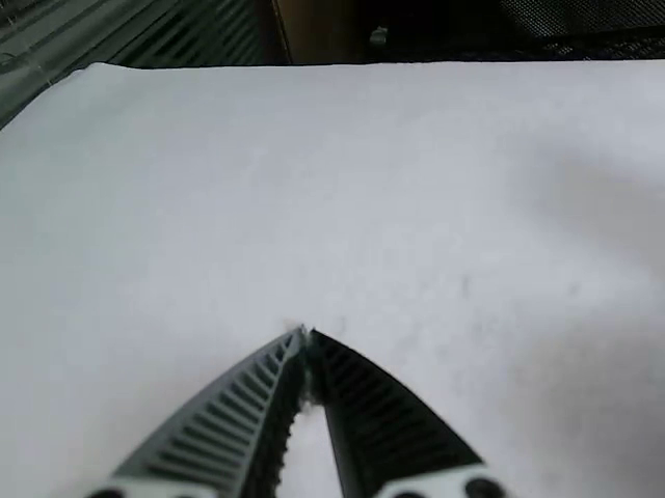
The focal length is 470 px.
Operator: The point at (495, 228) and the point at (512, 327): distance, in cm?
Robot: 7.1
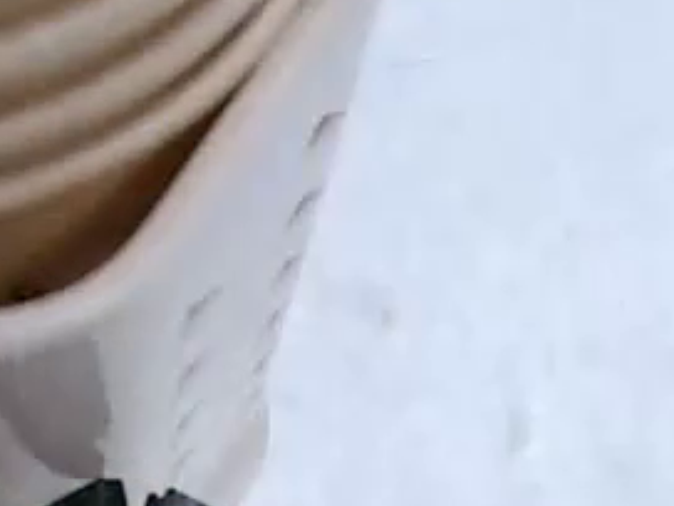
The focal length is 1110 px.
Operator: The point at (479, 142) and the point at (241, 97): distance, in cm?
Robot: 20.3
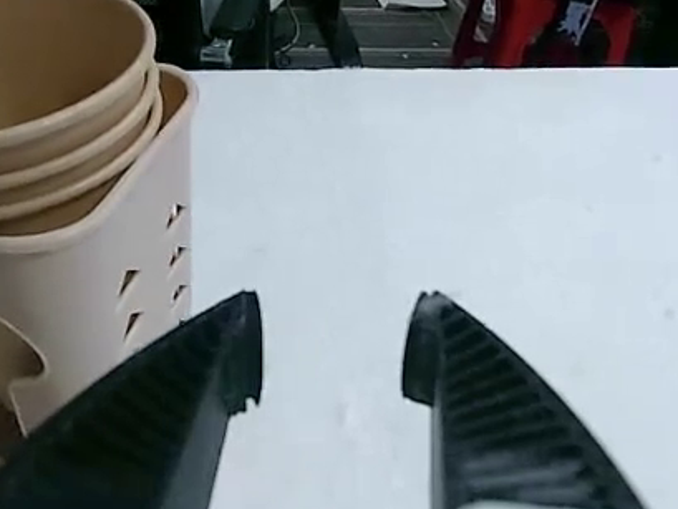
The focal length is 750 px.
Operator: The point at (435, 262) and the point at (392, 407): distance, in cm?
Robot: 8.8
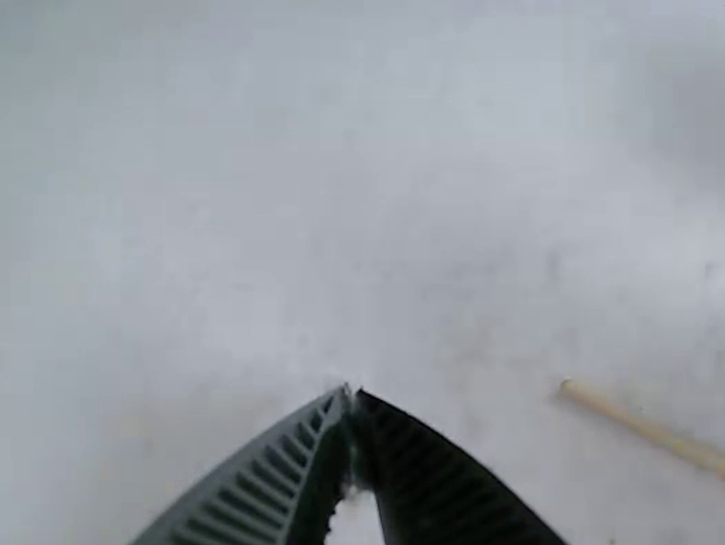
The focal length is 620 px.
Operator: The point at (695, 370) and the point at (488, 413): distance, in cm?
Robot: 6.9
